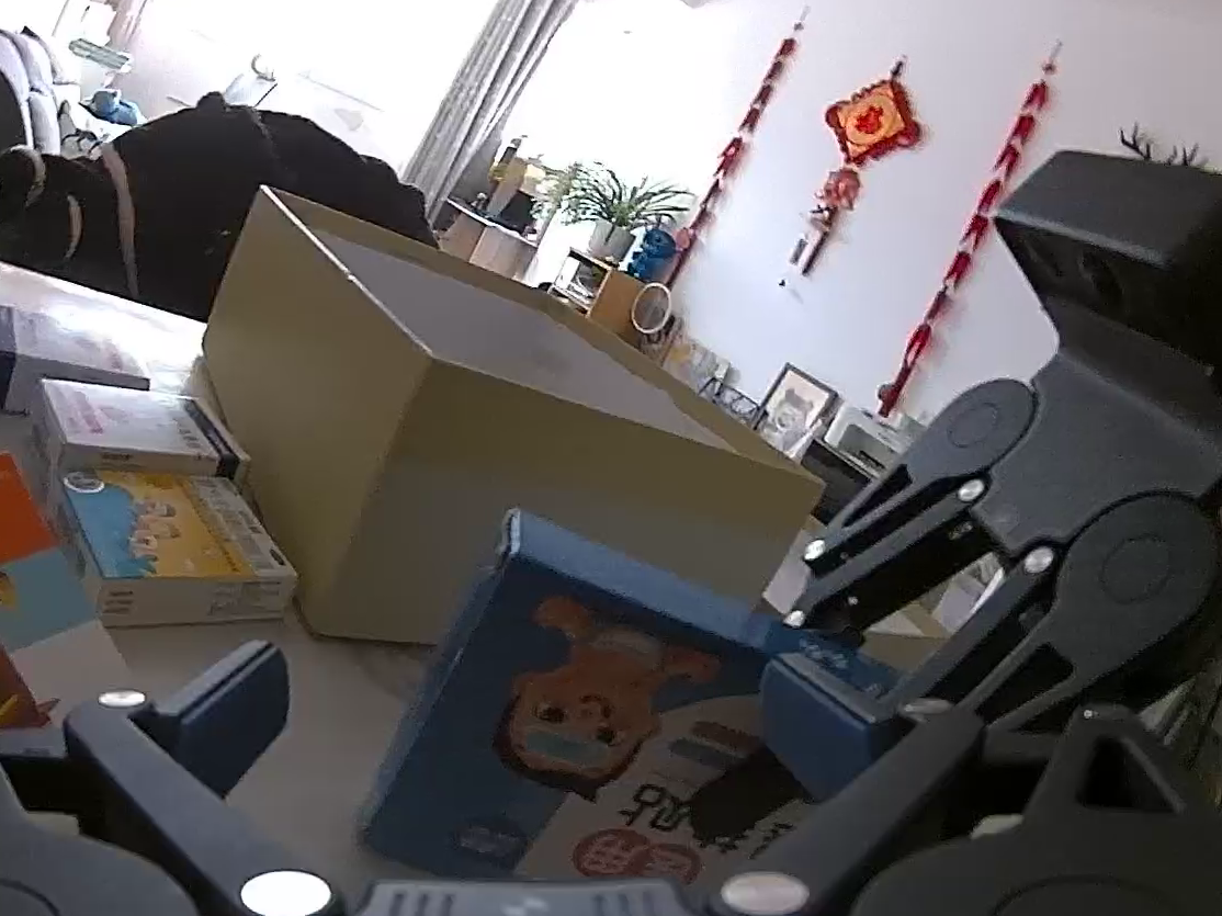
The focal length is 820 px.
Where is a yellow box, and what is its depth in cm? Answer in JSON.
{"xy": [407, 394], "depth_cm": 26.4}
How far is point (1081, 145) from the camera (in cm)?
206.7
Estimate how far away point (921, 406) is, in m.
2.45
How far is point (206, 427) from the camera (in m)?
0.34
